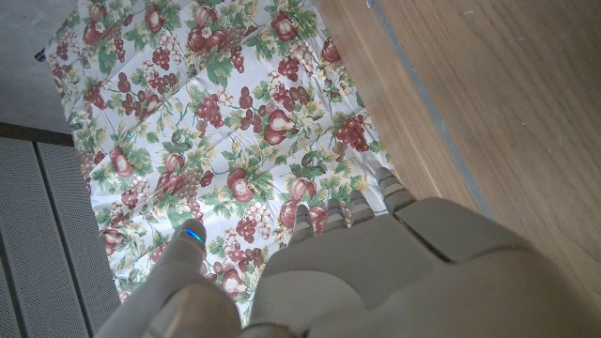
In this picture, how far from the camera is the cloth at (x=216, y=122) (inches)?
24 inches
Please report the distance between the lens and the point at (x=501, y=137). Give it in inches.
7 inches
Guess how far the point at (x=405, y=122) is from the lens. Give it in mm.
334 millimetres
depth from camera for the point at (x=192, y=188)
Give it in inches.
23 inches
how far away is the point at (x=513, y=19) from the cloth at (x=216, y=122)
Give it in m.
0.62 metres
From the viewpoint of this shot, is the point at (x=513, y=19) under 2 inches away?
Nope
